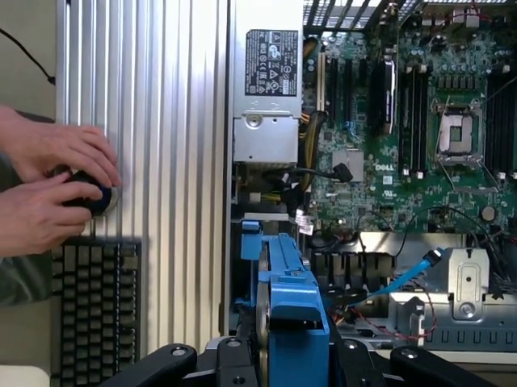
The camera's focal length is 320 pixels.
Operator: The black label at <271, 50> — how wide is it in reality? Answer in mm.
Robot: approximately 50 millimetres
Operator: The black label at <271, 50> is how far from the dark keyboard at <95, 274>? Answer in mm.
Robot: approximately 378 millimetres
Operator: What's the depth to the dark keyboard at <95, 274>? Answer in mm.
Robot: approximately 448 millimetres
